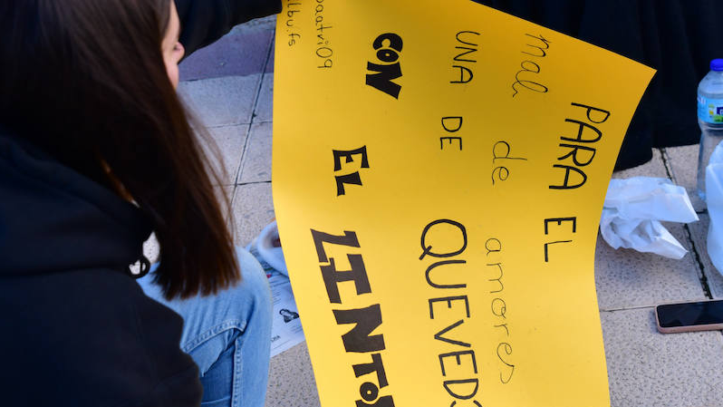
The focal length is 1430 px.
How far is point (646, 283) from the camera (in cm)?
217.4
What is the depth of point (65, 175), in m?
1.25
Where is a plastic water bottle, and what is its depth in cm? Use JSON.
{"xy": [713, 114], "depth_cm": 231.6}
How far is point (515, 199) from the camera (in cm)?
179.1
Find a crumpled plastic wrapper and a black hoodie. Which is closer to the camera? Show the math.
Crumpled plastic wrapper: pixel (645, 215), depth: about 220.4 cm
Black hoodie: pixel (36, 399), depth: about 124.7 cm
Comparison: 124.7 < 220.4
Closer: black hoodie
